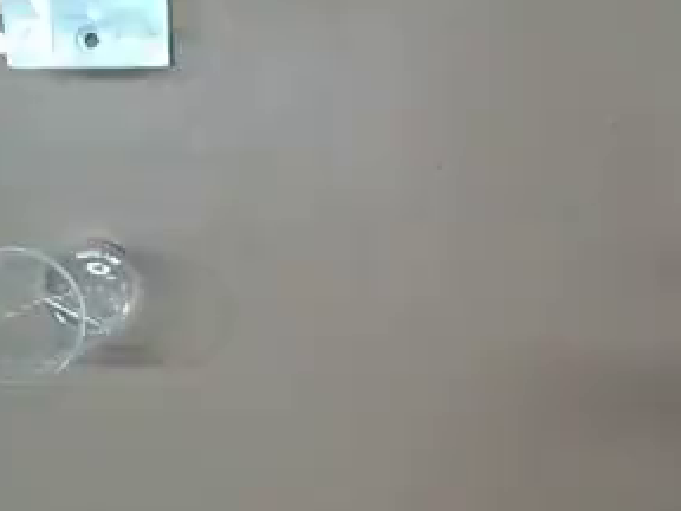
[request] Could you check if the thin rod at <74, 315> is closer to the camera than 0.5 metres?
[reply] no
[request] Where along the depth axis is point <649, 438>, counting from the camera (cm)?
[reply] 58.8 centimetres
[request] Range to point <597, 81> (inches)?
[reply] 22.5 inches
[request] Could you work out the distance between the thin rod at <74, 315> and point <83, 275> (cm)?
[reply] 2.8 centimetres
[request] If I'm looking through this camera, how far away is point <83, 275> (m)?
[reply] 0.635 metres
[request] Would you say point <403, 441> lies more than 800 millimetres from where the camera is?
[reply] no
